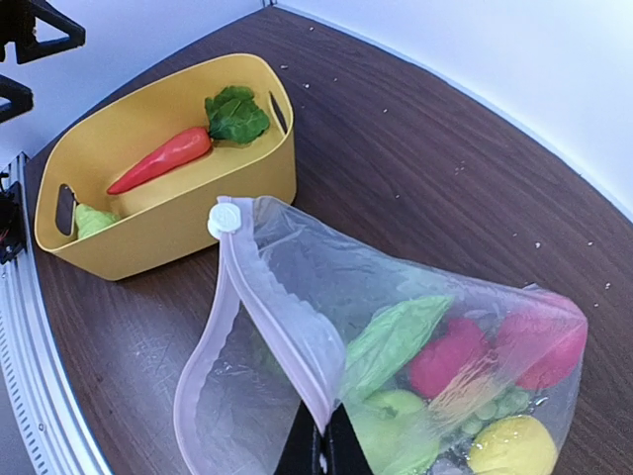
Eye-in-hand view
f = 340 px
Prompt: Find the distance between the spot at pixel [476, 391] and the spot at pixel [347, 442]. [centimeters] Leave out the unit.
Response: 22.3

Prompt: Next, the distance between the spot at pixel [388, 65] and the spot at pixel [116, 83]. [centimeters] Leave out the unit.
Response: 58.8

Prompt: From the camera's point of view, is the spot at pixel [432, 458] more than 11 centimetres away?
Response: Yes.

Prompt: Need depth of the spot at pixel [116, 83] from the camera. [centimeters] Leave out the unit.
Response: 60.8

